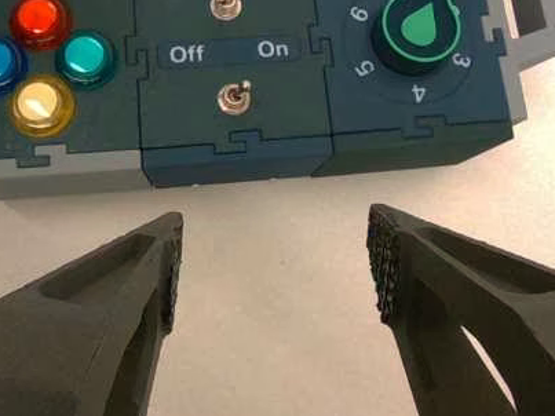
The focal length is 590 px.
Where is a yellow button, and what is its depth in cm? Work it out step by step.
Location: (42, 99)
Edges: (11, 106), (73, 106)
Span in pixels = 73 - 11 = 62 px
True span ≈ 3.0 cm
Distance = focal length · true span / span in pixels = 590 · 3.0 / 62 = 28.5 cm
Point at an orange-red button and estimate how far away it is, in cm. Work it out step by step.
Location: (42, 19)
Edges: (11, 22), (70, 22)
Span in pixels = 70 - 11 = 59 px
True span ≈ 3.0 cm
Distance = focal length · true span / span in pixels = 590 · 3.0 / 59 = 30.0 cm
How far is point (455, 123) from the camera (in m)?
0.309
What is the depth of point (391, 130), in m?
0.306
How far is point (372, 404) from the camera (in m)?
0.353
